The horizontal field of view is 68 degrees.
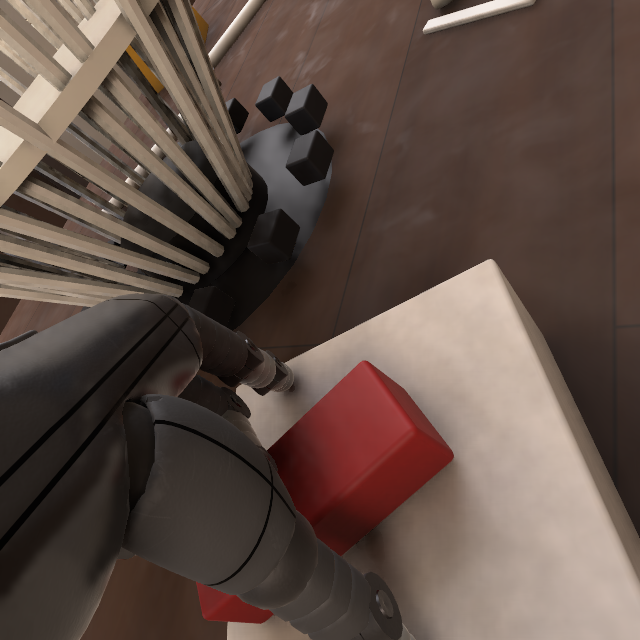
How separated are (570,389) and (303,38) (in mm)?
504

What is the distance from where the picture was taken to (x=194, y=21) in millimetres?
307

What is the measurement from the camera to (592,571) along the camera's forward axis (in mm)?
102

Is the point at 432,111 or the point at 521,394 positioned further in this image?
the point at 432,111

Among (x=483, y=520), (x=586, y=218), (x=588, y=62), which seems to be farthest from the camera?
(x=588, y=62)

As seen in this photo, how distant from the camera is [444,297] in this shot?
16.1cm

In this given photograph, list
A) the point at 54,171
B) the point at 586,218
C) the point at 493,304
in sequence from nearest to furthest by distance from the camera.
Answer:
1. the point at 493,304
2. the point at 586,218
3. the point at 54,171

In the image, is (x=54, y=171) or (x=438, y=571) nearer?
(x=438, y=571)

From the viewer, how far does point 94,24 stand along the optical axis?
29.6 cm

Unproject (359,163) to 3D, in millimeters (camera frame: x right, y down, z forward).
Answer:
(29, -113, 340)

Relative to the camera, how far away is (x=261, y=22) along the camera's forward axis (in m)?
0.66

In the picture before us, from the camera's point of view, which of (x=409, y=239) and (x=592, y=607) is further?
(x=409, y=239)

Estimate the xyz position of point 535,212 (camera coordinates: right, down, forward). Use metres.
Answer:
(0.104, -0.052, 0.227)

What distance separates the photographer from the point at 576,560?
0.342 ft

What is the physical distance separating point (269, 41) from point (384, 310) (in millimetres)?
498

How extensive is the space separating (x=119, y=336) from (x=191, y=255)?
26.5 cm

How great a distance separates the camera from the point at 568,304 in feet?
0.64

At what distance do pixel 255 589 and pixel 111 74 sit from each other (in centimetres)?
24.3

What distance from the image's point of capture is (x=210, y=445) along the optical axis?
77 mm

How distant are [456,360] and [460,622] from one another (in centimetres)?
6.9

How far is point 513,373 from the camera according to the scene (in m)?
0.13

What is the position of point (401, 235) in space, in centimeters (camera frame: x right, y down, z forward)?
(4.8, -5.0, 27.7)

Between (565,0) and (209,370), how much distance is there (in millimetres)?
317
